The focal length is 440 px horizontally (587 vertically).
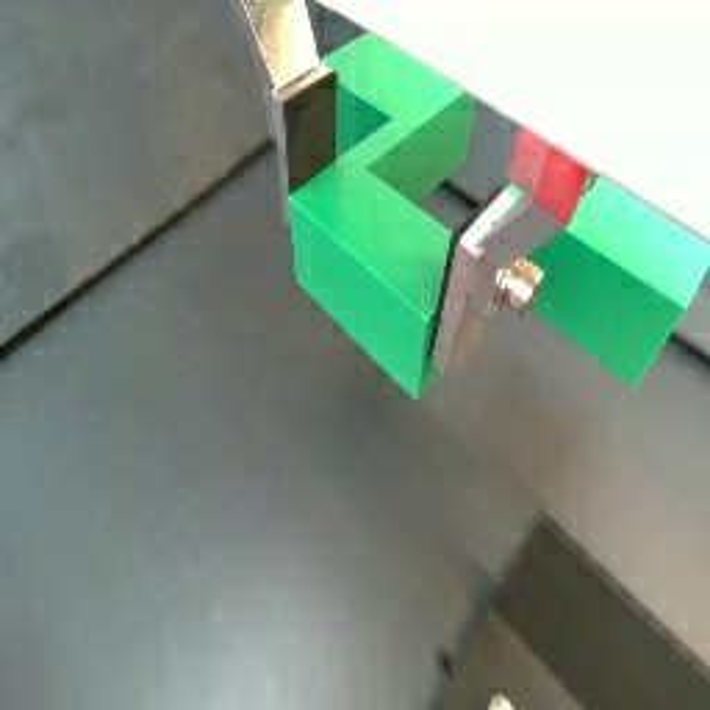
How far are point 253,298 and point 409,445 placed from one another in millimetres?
124

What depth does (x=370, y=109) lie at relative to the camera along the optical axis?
0.622 feet

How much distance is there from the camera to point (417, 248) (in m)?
0.143

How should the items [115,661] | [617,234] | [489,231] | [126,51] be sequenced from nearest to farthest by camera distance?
1. [489,231]
2. [617,234]
3. [115,661]
4. [126,51]

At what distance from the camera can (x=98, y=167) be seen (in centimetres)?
28.1

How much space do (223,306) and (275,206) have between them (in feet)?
0.255

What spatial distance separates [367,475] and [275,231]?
0.503 ft

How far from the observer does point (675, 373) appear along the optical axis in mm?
255

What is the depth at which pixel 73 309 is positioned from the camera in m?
0.280

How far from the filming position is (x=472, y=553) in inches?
8.24

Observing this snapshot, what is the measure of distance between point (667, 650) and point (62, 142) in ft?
1.191

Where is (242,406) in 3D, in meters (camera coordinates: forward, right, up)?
(0.247, -0.059, -0.021)

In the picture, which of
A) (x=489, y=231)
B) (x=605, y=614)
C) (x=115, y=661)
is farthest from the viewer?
(x=115, y=661)

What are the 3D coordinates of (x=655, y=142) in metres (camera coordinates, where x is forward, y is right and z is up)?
(0.061, 0.044, 0.023)

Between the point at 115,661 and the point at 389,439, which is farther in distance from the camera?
the point at 389,439

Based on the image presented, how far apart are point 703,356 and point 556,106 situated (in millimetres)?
266

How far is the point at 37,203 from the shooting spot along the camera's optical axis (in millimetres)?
263

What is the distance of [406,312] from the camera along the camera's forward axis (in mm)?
133

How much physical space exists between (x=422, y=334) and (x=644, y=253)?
0.259ft

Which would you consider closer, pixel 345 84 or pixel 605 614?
pixel 605 614

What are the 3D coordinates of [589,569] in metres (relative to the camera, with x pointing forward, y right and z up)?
(0.169, 0.095, -0.062)

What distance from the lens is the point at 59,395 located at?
0.250 meters

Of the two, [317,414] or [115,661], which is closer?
[115,661]
